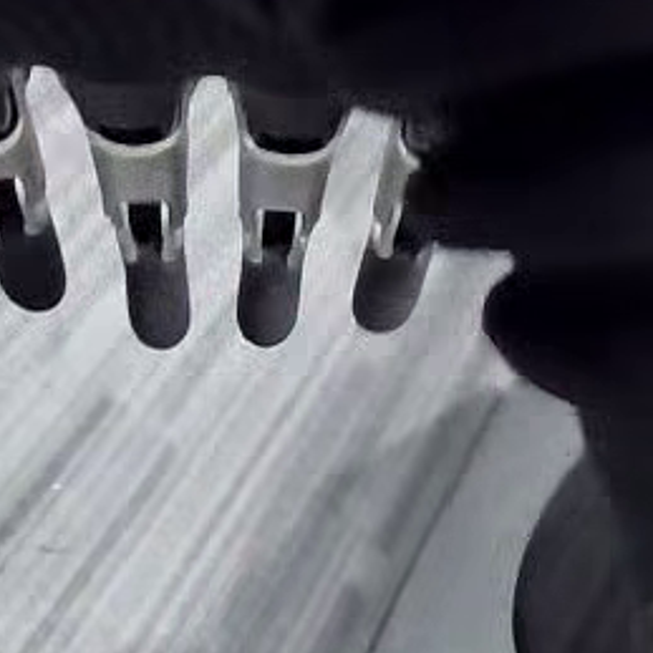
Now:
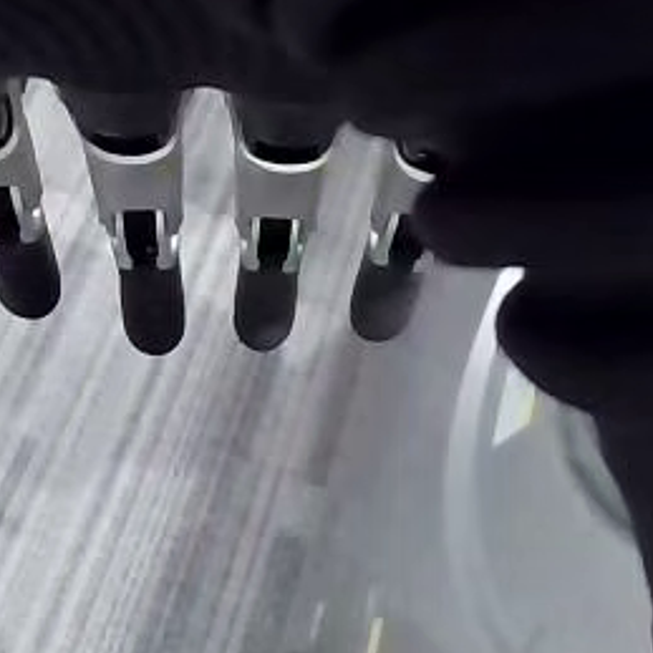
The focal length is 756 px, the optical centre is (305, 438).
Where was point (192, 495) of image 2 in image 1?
[289, 535]
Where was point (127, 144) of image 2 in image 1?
on the gripper
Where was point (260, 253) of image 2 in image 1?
on the gripper
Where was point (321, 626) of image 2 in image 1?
out of view
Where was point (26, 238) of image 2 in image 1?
on the gripper
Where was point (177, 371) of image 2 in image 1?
[301, 425]
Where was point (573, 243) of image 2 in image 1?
on the gripper
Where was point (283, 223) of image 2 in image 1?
on the gripper
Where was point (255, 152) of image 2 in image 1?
on the gripper
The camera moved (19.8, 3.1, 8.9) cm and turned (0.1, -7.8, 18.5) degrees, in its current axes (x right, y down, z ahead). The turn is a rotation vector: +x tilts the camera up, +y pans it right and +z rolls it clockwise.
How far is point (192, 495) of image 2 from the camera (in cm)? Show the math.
Match in image 1: (289, 535)
Lens distortion: small
Corrected for the turn = (289, 535) rotated by (-0.1, 7.8, -18.5) degrees = (423, 521)
Disparity in x = 423 - 192 = 231 px
Pixels from centre = 423 - 305 = 118 px
Depth = (focal length · move right - pixels from centre · move ahead) / disparity = (756 · 19.8 - 118 · 8.9) / 231 = (14968.8 - 1050.2) / 231 = 13918.6 / 231 = 60.3 cm
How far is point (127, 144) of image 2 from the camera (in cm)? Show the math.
Match in image 1: it moves with the camera, so can't triangulate
Estimated depth ≈ 12.4 cm
